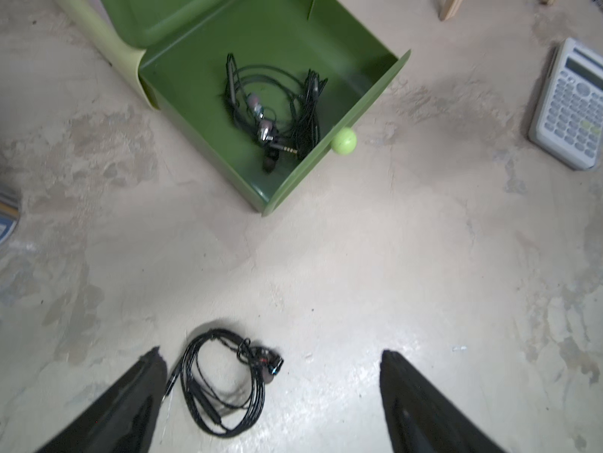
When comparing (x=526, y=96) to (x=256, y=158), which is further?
(x=526, y=96)

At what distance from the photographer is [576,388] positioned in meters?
0.281

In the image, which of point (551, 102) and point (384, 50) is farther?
point (551, 102)

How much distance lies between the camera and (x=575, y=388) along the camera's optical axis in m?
0.281

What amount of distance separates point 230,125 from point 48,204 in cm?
17.6

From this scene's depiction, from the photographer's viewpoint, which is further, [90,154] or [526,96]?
[526,96]

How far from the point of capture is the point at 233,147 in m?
0.247

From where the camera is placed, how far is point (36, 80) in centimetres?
21.8

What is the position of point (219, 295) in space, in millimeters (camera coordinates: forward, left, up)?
(220, 74, -57)

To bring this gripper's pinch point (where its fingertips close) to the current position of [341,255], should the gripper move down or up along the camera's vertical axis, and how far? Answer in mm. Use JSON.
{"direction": "up", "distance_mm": 22}

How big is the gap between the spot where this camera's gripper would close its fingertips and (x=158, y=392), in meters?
0.041

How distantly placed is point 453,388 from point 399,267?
0.110 m

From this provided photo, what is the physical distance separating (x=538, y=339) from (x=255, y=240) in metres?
0.299

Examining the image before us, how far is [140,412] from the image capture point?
0.237 ft

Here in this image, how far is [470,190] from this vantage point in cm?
30.5

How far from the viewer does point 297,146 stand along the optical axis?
253 millimetres

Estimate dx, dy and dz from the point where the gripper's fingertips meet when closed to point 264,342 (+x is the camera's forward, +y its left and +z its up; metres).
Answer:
(0.126, 0.024, -0.047)

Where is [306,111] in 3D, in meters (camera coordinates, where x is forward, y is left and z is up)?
(0.262, -0.004, 0.112)

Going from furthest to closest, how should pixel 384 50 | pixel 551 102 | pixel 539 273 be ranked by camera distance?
pixel 551 102 → pixel 539 273 → pixel 384 50

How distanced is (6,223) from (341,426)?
0.320 m

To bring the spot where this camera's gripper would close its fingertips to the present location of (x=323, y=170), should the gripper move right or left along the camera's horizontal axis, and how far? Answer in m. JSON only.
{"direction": "right", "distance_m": 0.032}

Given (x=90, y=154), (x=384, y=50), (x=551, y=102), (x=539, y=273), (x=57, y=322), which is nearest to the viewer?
(x=57, y=322)

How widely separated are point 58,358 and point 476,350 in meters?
0.367

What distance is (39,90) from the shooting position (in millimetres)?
216

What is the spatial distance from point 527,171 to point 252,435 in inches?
15.59

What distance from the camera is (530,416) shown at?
10.40 inches

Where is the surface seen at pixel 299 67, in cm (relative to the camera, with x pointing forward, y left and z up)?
(28.6, 0.3, 17.0)
